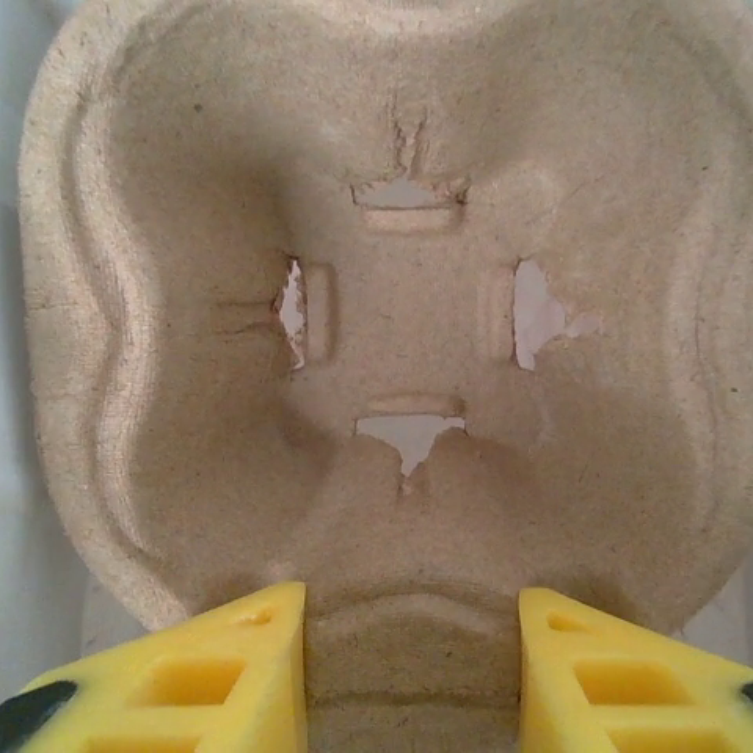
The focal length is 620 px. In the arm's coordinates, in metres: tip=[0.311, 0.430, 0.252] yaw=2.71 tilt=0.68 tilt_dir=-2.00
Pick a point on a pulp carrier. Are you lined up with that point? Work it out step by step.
Pulp carrier: at (408, 314)
Going straight down, the gripper lands at: (410, 616)
Error right in the picture: about -0.001 m
Error up in the picture: about 0.051 m
Picture right, in the arm's axes = (cos(yaw), sin(yaw)) = (cos(2.71), sin(2.71)) = (-0.908, 0.418)
Picture up, in the arm's axes = (-sin(yaw), cos(yaw)) = (-0.418, -0.908)
Move = error right * picture right + error up * picture up = -0.001 * (-0.908, 0.418) + 0.051 * (-0.418, -0.908) = (-0.020, -0.047) m
Target = tip + move = (0.311, 0.430) + (-0.020, -0.047) = (0.291, 0.383) m
Length of the move = sqrt((-0.020)^2 + (-0.047)^2) = 0.051 m
Lined up (within 0.02 m)? 0.051 >= 0.02, so no
